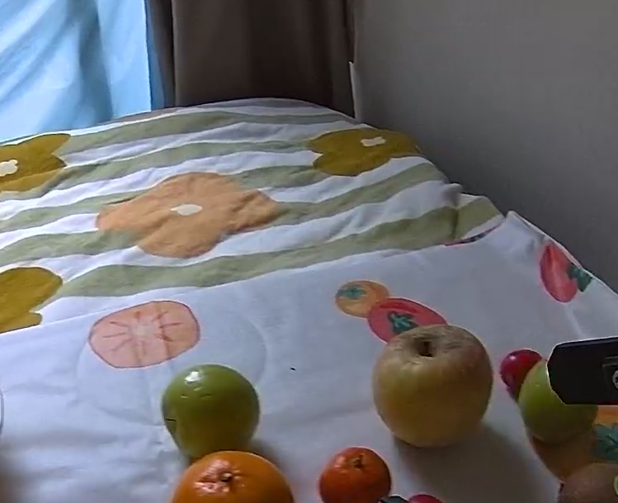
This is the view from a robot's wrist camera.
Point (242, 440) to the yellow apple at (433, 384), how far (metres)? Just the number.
0.110

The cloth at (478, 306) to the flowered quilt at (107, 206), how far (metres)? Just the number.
0.726

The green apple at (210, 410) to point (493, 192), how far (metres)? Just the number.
1.045

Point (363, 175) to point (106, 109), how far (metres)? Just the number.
0.887

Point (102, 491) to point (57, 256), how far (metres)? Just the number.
0.627

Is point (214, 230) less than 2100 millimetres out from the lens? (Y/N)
Y

